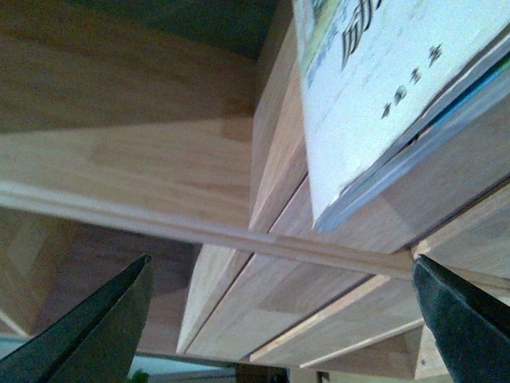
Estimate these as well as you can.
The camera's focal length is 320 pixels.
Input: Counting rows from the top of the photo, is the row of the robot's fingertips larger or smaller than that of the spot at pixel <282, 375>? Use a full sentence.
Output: The row number is smaller for the robot's fingertips.
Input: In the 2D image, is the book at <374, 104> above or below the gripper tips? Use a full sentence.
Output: The book at <374, 104> appears above the gripper tips in the 2D image.
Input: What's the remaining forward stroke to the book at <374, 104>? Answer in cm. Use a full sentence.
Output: The remaining forward travel before the fingers are even with the book at <374, 104> is 3.3 centimeters.
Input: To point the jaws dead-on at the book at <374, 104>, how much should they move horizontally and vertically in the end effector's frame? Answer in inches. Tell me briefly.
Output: You'd move 1.3 inches to the right and 1.7 inches up.
